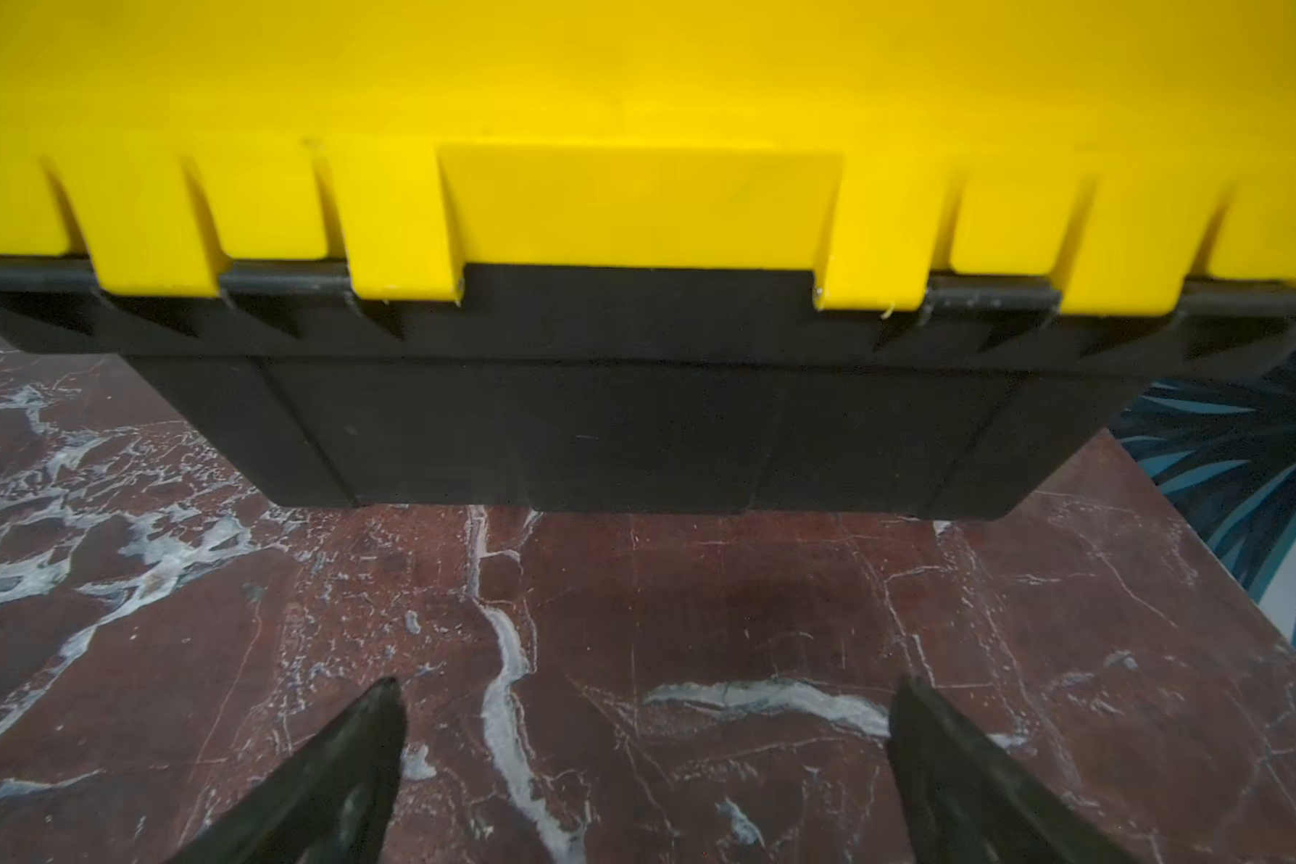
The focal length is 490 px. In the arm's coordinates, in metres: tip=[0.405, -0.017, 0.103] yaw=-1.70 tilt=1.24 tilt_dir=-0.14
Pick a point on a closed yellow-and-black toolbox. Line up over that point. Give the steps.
Closed yellow-and-black toolbox: pixel (638, 415)
Where the gripper would land: (641, 796)
Error right in the picture ≈ -0.004 m
Error up in the picture ≈ 0.089 m
Picture right, in the arm's axes = (cos(yaw), sin(yaw)) = (cos(-1.70), sin(-1.70)) = (-0.129, -0.992)
Picture up, in the arm's axes = (-sin(yaw), cos(yaw)) = (0.992, -0.129)
Move = error right · picture right + error up · picture up = -0.004 · (-0.129, -0.992) + 0.089 · (0.992, -0.129) = (0.089, -0.008) m
Target = tip + move = (0.405, -0.017) + (0.089, -0.008) = (0.494, -0.025) m
Length of the move = √(0.089² + (-0.008)²) = 0.089 m
Lined up before moving (within 0.02 m)? 0.089 ≥ 0.02, so no
